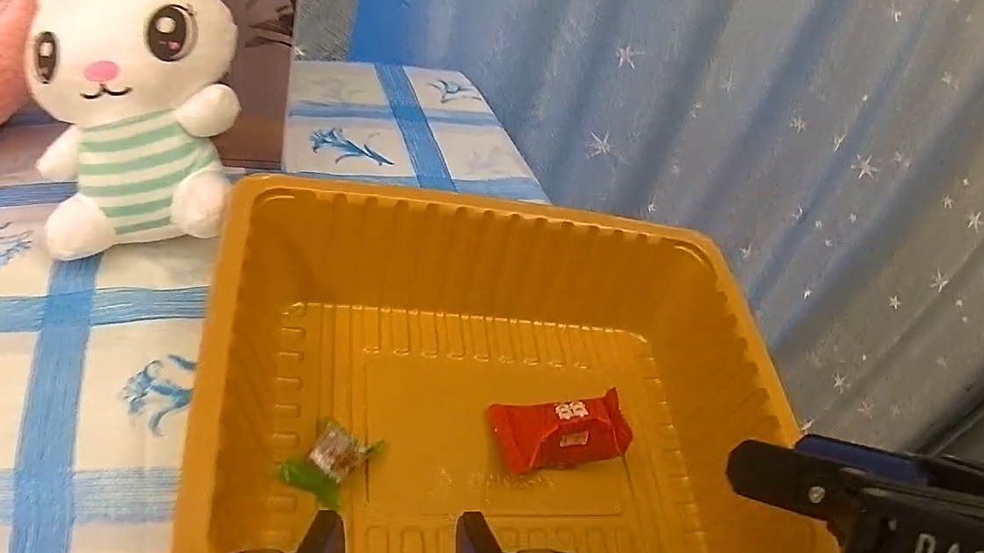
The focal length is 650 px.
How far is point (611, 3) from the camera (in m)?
0.521
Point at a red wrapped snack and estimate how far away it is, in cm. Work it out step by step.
Position in the image: (561, 429)
Endpoints: (495, 441), (627, 423)
Span in pixels = √((627 − 495)² + (441 − 423)²) = 133 px
True span ≈ 6.6 cm
Distance from the camera = focal length × true span ÷ span in pixels = 650 × 6.6 ÷ 133 = 32.3 cm
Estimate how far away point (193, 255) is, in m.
0.365
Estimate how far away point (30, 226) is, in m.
0.357
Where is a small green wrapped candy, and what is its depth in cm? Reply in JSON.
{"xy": [331, 460], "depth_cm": 27.9}
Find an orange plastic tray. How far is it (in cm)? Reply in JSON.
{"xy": [700, 288], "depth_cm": 35.0}
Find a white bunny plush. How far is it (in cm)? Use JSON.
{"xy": [129, 96], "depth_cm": 29.4}
